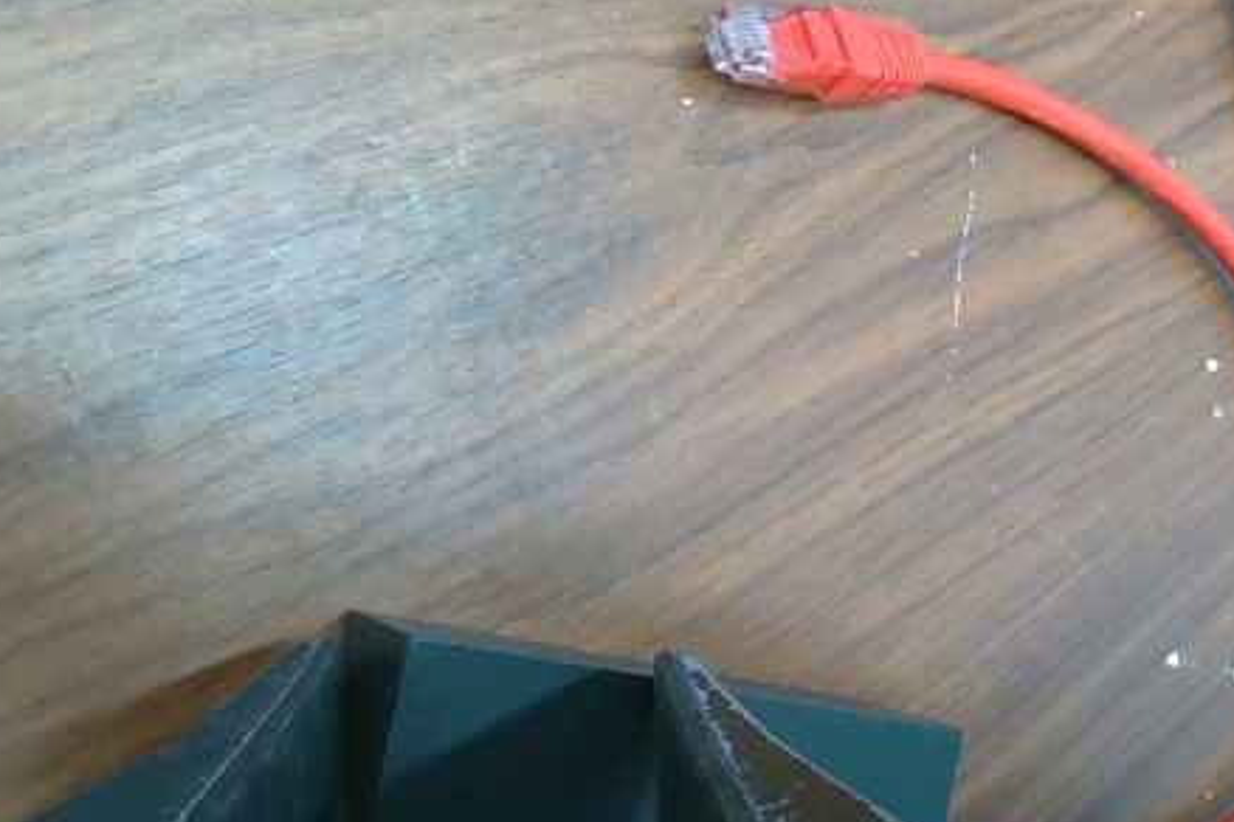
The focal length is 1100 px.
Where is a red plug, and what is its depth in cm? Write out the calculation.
Location: (832, 54)
Edges: (813, 95), (821, 8)
Apparent span = sqrt((821 - 813)**2 + (95 - 8)**2) = 87 px
Real span ~ 1.4 cm
Depth = focal length * real span / apparent span = 1100 * 1.4 / 87 = 17.7 cm
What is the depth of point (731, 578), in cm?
18.8
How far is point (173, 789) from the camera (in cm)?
9.4
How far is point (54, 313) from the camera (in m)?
0.137
